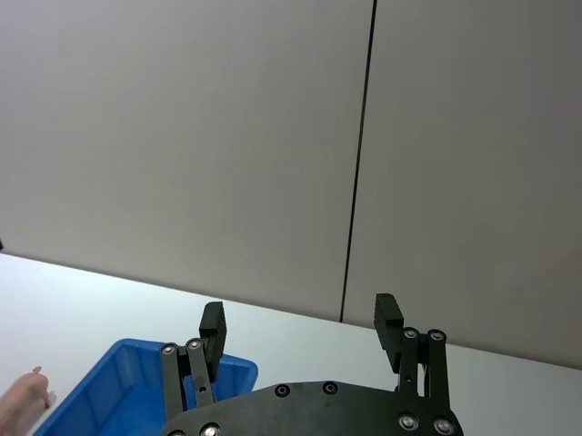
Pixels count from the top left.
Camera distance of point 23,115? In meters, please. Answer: 0.592 meters from the camera.
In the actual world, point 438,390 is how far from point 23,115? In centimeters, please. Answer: It comes to 72.0 centimeters.
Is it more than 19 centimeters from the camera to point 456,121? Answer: yes
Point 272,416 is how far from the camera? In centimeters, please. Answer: Maybe 10.5 centimeters.
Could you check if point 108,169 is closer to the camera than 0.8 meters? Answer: yes
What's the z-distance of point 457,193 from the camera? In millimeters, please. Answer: It's roughly 454 millimeters from the lens.
